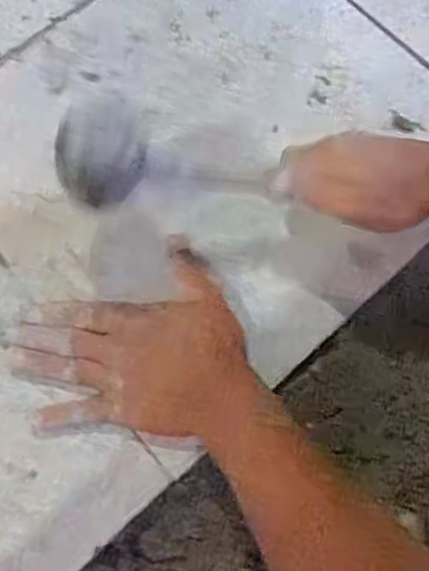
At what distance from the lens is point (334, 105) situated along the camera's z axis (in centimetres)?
54.9

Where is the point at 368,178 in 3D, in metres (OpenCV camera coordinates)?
(0.103, -0.071, 0.403)

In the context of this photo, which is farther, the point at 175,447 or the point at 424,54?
the point at 424,54

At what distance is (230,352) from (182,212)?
0.439ft

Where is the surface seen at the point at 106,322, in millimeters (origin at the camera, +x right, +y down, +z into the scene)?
(-82, 26, 507)

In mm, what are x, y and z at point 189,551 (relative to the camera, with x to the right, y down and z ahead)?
(-17, 201, 521)

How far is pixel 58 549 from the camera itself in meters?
0.49

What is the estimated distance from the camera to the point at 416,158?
0.39 m

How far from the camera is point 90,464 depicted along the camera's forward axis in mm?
507

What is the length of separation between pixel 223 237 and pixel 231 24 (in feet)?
0.71

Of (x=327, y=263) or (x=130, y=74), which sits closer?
(x=327, y=263)

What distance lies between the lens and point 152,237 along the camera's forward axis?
53.5cm

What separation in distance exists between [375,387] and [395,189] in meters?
0.21

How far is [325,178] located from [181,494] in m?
0.26

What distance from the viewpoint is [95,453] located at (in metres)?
0.51

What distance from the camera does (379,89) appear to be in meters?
0.55

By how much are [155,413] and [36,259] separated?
17.3 centimetres

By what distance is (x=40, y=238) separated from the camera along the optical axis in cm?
55.1

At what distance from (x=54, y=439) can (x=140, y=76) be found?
32.3 centimetres

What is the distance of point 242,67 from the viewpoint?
570 millimetres
